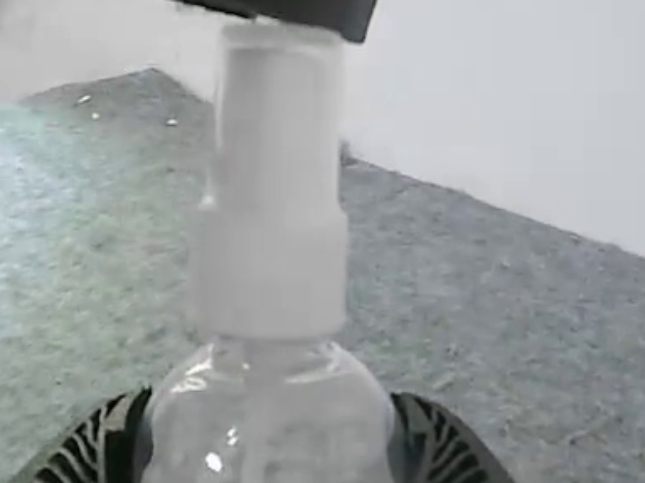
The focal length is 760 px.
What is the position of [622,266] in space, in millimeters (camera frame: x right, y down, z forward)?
(155, 13, 397)

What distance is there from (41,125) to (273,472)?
471mm

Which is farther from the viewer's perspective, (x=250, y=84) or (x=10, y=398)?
(x=10, y=398)

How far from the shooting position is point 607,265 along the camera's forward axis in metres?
0.398

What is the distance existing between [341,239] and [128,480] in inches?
1.95

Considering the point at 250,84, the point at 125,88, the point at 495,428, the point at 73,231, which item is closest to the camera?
the point at 250,84

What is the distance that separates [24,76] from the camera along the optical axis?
847 millimetres

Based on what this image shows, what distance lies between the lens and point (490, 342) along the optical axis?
0.339 metres

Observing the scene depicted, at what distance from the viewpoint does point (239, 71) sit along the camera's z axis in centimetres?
10.4

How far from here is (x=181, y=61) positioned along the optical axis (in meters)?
0.674

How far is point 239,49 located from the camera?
0.340ft

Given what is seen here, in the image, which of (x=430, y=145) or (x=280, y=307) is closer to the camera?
(x=280, y=307)

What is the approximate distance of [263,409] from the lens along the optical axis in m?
0.113

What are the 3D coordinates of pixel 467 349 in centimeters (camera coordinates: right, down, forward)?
(6.3, 4.7, 33.3)

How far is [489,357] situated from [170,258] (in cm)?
16.6

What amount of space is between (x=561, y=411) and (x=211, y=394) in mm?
224

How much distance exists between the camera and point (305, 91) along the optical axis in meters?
0.105

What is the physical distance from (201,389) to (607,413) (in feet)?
0.769

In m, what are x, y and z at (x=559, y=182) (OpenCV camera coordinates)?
(0.139, -0.035, 0.451)

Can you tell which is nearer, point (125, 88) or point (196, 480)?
point (196, 480)

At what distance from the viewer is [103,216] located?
16.65 inches

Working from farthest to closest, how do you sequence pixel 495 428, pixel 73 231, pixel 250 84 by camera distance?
pixel 73 231 → pixel 495 428 → pixel 250 84

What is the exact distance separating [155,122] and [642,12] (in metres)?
0.317
